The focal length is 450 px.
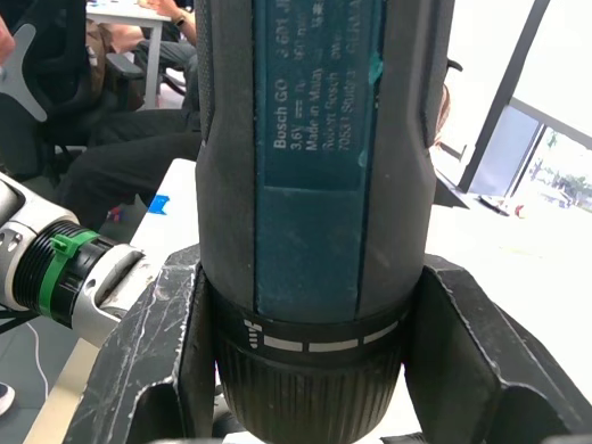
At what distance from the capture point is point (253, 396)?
81 millimetres

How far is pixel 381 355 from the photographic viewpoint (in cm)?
7.7

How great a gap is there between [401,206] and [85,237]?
0.23 m

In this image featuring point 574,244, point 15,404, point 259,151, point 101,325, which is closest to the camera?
point 259,151

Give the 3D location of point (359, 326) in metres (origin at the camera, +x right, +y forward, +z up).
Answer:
(0.010, 0.070, -0.016)

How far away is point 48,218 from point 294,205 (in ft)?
0.80

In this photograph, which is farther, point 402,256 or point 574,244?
point 574,244

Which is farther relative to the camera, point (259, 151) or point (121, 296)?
point (121, 296)

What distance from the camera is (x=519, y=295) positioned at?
471 mm

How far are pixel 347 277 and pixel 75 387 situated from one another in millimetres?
270

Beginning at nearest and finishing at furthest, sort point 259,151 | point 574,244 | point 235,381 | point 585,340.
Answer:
1. point 259,151
2. point 235,381
3. point 585,340
4. point 574,244

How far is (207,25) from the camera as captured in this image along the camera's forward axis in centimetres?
6.0

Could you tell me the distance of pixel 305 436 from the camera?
84mm

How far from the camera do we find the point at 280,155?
2.35 inches

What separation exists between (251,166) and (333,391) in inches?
1.63

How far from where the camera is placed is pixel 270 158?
6.0cm

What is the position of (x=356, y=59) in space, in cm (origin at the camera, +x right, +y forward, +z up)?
(0.8, 5.6, 2.1)

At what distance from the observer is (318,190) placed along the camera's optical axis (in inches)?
2.38

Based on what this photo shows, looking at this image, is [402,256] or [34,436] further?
[34,436]

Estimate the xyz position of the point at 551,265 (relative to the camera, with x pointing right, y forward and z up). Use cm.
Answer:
(30.6, 54.6, -5.2)

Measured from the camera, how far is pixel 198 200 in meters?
0.07

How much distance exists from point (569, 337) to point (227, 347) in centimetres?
44.0

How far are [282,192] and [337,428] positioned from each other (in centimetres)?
4.9
